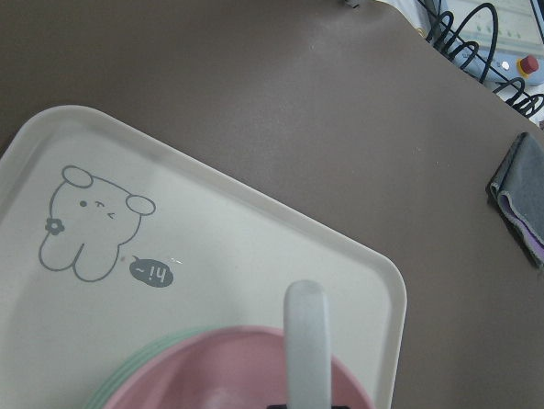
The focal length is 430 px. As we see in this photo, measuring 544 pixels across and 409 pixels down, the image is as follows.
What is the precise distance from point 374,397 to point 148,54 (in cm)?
31.0

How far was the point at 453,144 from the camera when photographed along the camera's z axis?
1.496 feet

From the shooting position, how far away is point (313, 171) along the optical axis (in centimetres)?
35.8

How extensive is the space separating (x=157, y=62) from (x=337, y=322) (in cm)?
23.8

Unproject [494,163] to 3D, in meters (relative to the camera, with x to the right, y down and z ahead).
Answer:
(0.256, -0.047, 0.484)

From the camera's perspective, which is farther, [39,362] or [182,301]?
[182,301]

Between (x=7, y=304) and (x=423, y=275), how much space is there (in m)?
0.324

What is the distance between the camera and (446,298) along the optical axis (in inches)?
15.67

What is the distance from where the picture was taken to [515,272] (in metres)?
0.457

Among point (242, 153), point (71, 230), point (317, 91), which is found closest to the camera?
point (71, 230)

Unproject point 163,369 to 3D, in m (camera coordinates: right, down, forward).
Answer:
(-0.051, 0.078, 0.204)

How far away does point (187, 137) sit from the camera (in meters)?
0.311

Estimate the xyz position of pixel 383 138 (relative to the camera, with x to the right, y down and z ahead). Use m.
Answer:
(0.106, -0.063, 0.407)

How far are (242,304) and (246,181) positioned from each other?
9.1 centimetres

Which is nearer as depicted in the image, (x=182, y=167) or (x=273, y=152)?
(x=182, y=167)

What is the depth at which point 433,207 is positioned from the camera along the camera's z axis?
419mm

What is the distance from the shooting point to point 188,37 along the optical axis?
0.330 m

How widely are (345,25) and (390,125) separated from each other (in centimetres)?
10.8

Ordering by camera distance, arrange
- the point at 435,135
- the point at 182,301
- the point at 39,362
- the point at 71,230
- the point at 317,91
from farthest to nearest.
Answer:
the point at 435,135, the point at 317,91, the point at 182,301, the point at 71,230, the point at 39,362

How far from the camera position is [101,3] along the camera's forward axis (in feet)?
0.993

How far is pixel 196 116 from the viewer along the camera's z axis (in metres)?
0.318

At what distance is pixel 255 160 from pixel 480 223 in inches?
10.42

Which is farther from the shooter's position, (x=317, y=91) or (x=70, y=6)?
(x=317, y=91)
